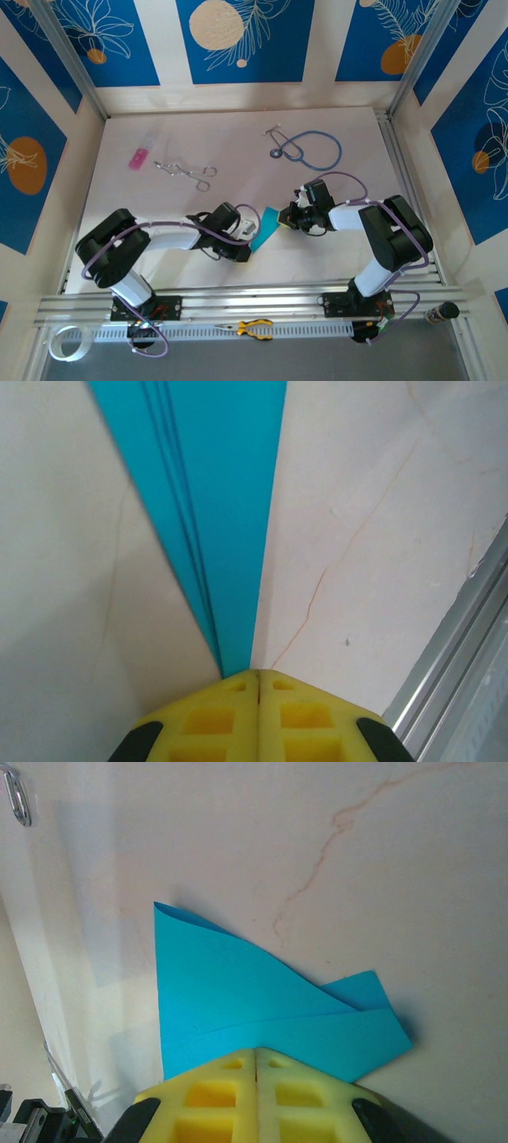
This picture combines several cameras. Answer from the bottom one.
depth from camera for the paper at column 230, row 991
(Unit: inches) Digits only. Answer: 3.7
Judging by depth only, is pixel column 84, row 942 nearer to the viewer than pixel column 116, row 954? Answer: No.
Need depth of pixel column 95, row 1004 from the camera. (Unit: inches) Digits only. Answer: 9.3
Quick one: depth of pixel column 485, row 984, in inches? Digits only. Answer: 1.8
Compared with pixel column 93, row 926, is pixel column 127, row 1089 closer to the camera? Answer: No.
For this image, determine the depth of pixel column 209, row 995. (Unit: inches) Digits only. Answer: 4.0
